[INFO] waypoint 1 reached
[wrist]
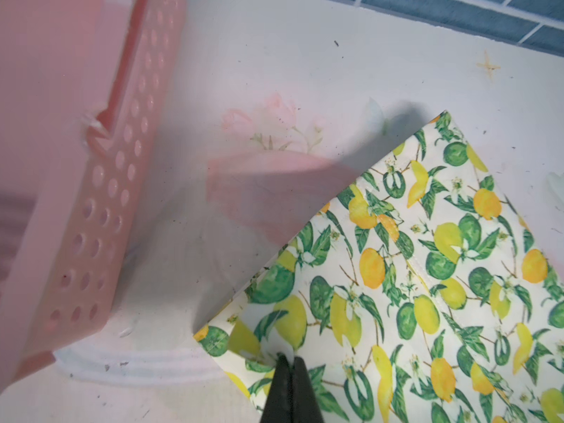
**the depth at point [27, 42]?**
~16.9cm

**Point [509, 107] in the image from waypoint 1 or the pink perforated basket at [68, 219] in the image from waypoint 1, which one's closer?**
the pink perforated basket at [68, 219] in the image from waypoint 1

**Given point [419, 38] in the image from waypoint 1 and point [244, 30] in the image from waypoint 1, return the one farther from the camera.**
point [419, 38] in the image from waypoint 1

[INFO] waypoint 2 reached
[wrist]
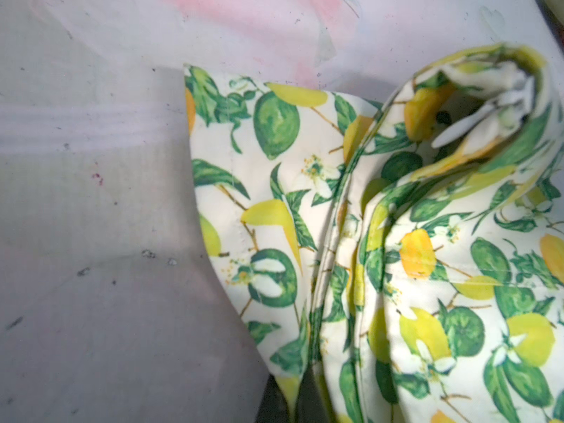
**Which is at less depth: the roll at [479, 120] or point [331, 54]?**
the roll at [479, 120]

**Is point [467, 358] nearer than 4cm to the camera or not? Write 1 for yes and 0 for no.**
0

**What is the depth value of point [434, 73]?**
~8.6cm

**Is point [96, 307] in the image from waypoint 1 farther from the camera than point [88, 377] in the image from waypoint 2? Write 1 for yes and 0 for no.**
1

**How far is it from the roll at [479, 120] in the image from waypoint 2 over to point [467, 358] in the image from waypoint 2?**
~9.5cm

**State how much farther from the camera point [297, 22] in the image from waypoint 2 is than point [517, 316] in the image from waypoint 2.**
~3.5cm

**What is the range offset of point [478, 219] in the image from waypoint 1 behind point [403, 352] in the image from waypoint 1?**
~3.1cm

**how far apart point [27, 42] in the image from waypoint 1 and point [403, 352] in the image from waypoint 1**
~31.5cm

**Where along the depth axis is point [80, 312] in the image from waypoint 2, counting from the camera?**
~8.3cm

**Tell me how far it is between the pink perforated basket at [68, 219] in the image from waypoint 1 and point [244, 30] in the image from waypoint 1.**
~19.2cm

